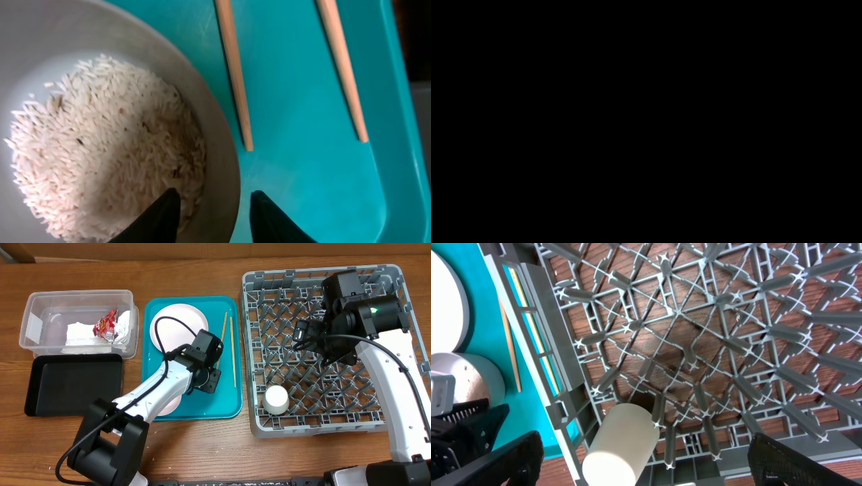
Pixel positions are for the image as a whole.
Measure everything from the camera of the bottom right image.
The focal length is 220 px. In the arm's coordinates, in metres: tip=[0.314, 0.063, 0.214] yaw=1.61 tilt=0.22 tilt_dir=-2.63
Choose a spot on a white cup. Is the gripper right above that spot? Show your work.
White cup: pixel (623, 445)
Spot straight below the gripper: (660, 353)
Gap right in the picture ~ -0.033 m
Gap up in the picture ~ -0.075 m
Picture right, in the arm's axes = (cos(yaw), sin(yaw)) = (cos(1.61), sin(1.61)) = (-0.039, 0.999)
Picture up, in the arm's axes = (-sin(yaw), cos(yaw)) = (-0.999, -0.039)
Move = gap right * picture right + gap up * picture up = -0.033 * (-0.039, 0.999) + (-0.075) * (-0.999, -0.039) = (0.076, -0.030) m
New position = tip + move = (0.314, 0.063) + (0.076, -0.030) = (0.390, 0.033) m
Length of the move = sqrt(0.076**2 + (-0.030)**2) = 0.082 m
Lined up (within 0.02 m)? 0.082 >= 0.02, so no
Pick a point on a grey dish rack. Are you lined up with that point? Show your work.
Grey dish rack: pixel (701, 344)
Spot straight below the gripper: (660, 353)
Gap right in the picture ~ 0.054 m
Gap up in the picture ~ 0.014 m
Picture right, in the arm's axes = (cos(yaw), sin(yaw)) = (cos(1.61), sin(1.61)) = (-0.039, 0.999)
Picture up, in the arm's axes = (-sin(yaw), cos(yaw)) = (-0.999, -0.039)
Move = gap right * picture right + gap up * picture up = 0.054 * (-0.039, 0.999) + 0.014 * (-0.999, -0.039) = (-0.016, 0.053) m
New position = tip + move = (0.314, 0.063) + (-0.016, 0.053) = (0.298, 0.116) m
Length of the move = sqrt((-0.016)**2 + 0.053**2) = 0.055 m
Lined up (within 0.02 m)? 0.055 >= 0.02, so no
